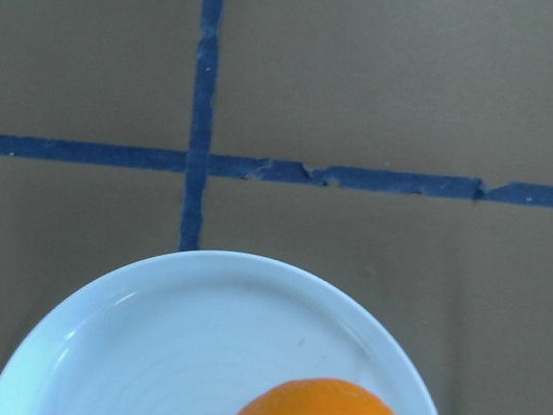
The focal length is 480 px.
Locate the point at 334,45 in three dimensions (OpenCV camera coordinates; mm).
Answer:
(27, -74, 219)

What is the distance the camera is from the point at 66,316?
0.20 metres

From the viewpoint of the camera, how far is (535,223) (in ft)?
0.69

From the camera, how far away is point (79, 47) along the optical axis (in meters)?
0.22

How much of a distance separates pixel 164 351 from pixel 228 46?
13.9cm

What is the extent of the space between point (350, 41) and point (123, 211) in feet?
0.42

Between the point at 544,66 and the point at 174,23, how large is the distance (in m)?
0.17

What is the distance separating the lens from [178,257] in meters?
0.20

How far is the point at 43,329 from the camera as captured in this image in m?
0.20

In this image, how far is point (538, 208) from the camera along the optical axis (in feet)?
0.69

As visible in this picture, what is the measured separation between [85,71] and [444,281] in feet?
0.61

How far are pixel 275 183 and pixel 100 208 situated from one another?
0.08 metres

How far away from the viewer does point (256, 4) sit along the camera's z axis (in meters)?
0.22

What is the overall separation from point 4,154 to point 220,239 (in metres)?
0.11

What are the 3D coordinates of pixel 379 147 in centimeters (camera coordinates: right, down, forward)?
(4.6, -2.7, 21.5)

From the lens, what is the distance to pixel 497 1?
0.717ft

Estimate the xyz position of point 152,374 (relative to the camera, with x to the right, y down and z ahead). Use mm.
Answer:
(-53, 72, 206)

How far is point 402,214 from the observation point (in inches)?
8.33
